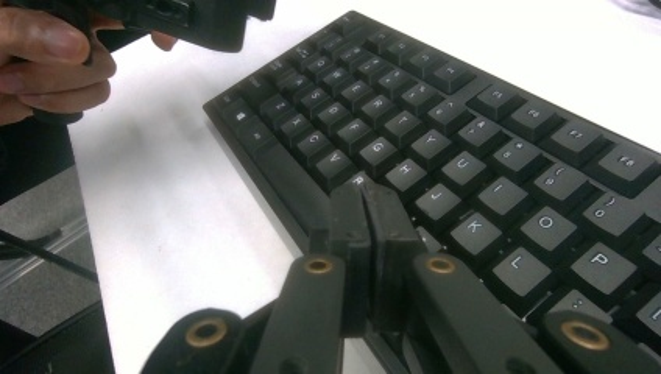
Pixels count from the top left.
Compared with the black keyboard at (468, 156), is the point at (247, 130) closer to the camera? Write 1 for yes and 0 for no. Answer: 0
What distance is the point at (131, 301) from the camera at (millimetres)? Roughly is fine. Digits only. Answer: 165
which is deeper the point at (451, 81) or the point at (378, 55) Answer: point at (378, 55)
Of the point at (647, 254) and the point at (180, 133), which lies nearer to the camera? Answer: point at (647, 254)
